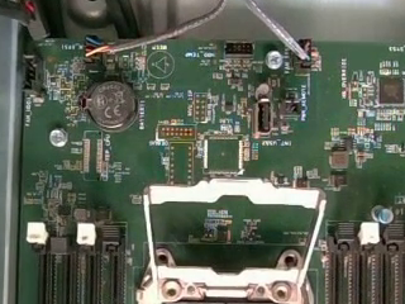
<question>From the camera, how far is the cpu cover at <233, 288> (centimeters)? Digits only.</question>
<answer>20.9</answer>
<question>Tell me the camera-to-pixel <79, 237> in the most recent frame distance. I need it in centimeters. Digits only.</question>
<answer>19.9</answer>
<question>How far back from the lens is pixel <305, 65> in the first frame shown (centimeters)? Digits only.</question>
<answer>20.8</answer>
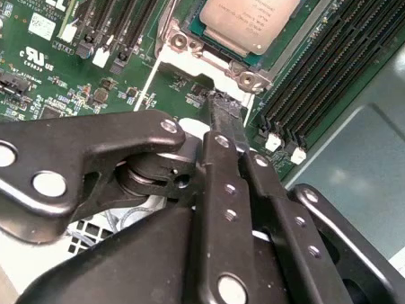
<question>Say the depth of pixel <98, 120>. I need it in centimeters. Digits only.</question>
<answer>9.7</answer>
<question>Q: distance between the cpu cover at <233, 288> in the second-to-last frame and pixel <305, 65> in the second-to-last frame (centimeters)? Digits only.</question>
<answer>9.8</answer>
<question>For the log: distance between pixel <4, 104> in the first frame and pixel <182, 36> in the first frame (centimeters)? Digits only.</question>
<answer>8.6</answer>
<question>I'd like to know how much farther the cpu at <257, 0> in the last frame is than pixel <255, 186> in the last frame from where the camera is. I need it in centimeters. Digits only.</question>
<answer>7.0</answer>
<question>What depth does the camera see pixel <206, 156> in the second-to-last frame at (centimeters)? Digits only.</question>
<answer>22.0</answer>
